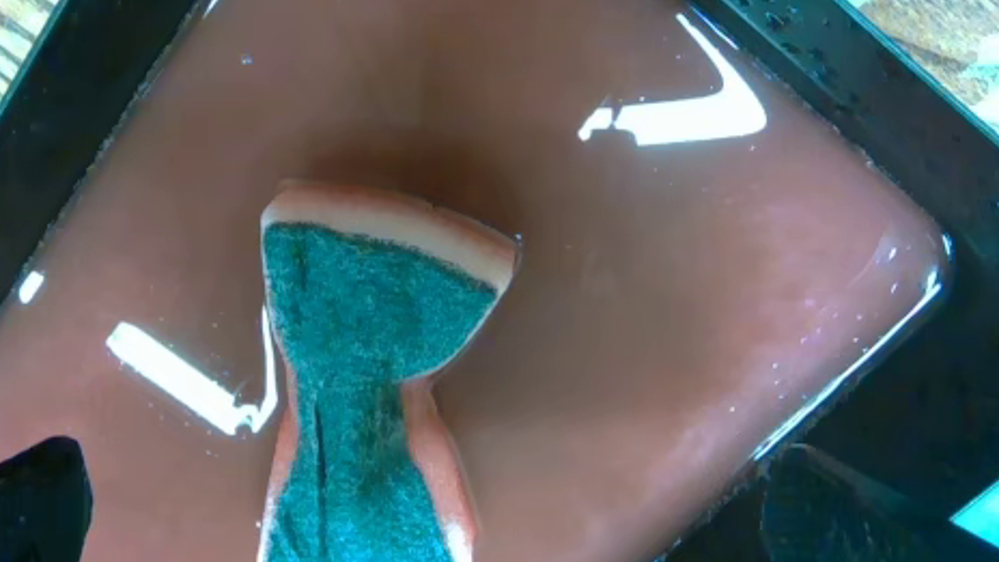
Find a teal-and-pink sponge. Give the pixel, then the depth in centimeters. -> (364,403), 15.0 cm
